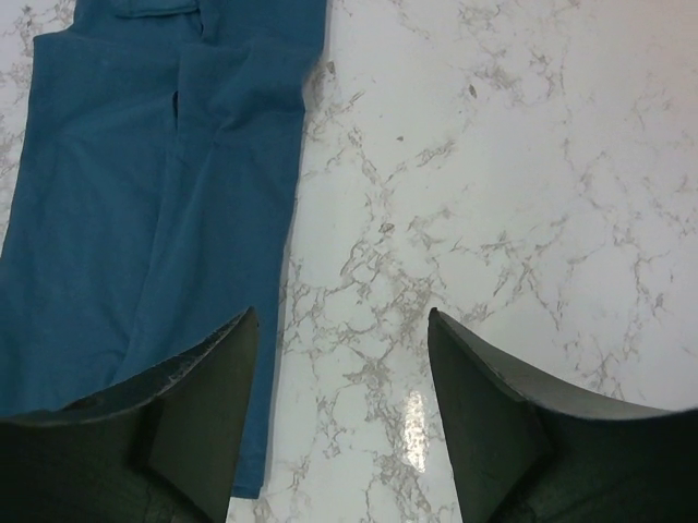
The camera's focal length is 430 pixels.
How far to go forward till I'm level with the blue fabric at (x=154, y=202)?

182 mm or so.

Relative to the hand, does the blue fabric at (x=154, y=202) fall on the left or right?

For the blue fabric at (x=154, y=202), it's left.

